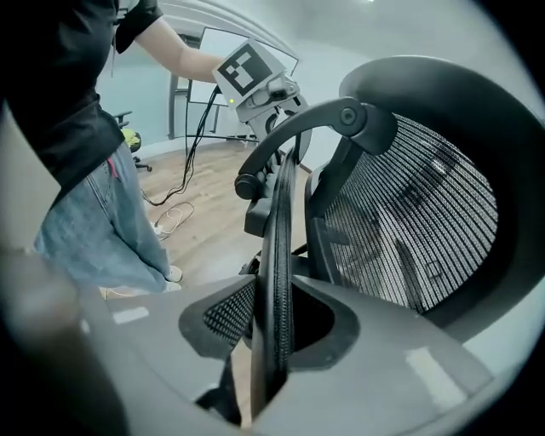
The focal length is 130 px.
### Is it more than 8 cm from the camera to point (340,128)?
yes

